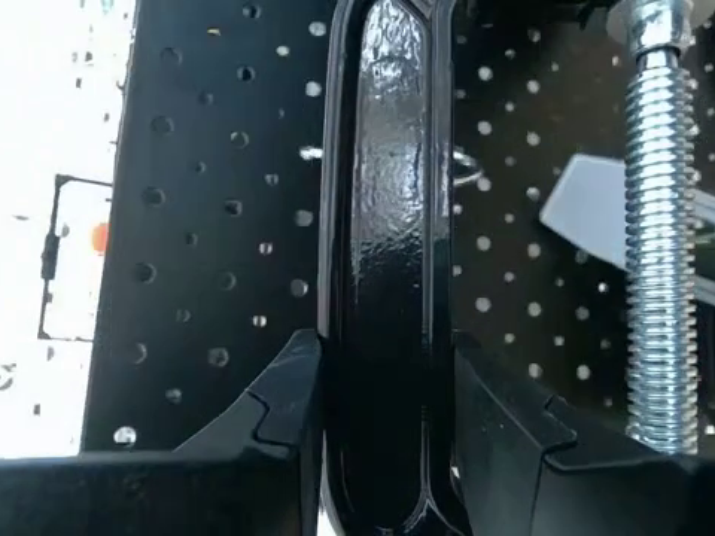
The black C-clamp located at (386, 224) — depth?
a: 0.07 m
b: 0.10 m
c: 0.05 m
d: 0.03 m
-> b: 0.10 m
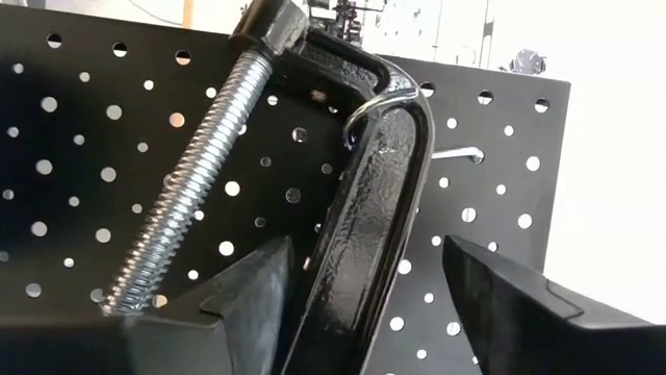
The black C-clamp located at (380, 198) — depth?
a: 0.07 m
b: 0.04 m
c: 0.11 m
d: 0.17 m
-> c: 0.11 m
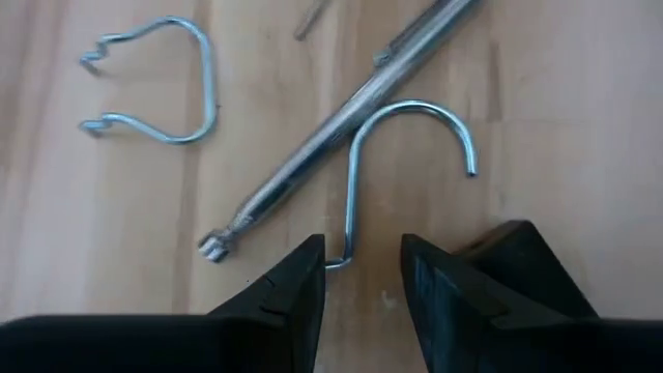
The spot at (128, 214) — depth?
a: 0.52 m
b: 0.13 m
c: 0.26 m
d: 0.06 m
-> b: 0.13 m
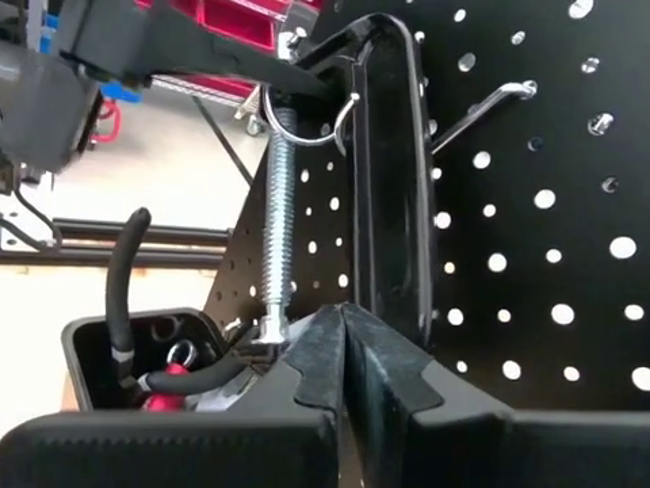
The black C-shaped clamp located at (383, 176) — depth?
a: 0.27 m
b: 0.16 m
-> b: 0.16 m
